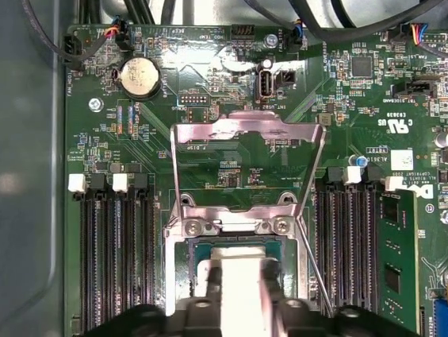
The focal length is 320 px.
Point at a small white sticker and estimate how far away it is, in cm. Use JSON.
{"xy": [402, 158], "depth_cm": 17.8}
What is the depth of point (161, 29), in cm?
17.2
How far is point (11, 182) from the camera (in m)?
0.13
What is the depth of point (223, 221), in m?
0.17
